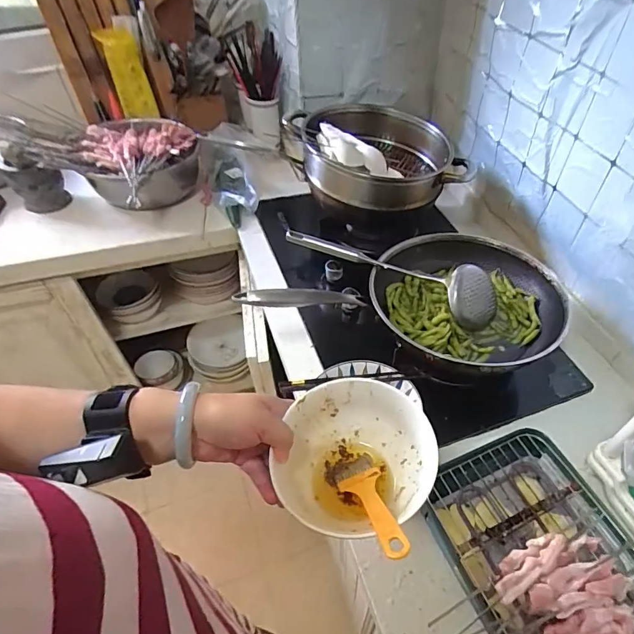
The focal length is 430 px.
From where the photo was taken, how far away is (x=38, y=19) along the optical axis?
1332mm

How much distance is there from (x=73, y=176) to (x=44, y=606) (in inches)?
46.06

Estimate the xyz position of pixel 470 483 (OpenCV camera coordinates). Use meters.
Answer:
(0.219, 0.238, 0.553)

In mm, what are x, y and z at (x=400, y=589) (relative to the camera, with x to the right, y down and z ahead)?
(110, 354, 504)

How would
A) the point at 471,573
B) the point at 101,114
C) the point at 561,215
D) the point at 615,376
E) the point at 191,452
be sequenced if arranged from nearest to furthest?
the point at 191,452
the point at 471,573
the point at 615,376
the point at 561,215
the point at 101,114

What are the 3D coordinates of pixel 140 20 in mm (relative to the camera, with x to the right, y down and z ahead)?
(-422, -735, 1266)

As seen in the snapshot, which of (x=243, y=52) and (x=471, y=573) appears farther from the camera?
(x=243, y=52)

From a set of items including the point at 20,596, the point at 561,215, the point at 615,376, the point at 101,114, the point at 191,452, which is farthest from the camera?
the point at 101,114

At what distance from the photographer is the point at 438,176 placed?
0.854 metres

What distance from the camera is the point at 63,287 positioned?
112.8 cm

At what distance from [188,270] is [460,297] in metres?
0.938

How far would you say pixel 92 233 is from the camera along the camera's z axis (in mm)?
1159

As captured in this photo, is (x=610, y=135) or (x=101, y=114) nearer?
(x=610, y=135)

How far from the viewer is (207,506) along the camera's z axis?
1298mm

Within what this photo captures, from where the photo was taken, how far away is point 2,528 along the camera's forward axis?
24.8 cm

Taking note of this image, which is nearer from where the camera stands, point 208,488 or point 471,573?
point 471,573

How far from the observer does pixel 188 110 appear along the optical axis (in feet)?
4.541

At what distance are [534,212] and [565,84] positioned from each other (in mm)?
239

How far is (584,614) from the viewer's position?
15.54 inches

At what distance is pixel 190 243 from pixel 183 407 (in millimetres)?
750

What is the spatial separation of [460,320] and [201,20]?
108.3 cm

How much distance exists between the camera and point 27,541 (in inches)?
9.79

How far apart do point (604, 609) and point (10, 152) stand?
1357 millimetres
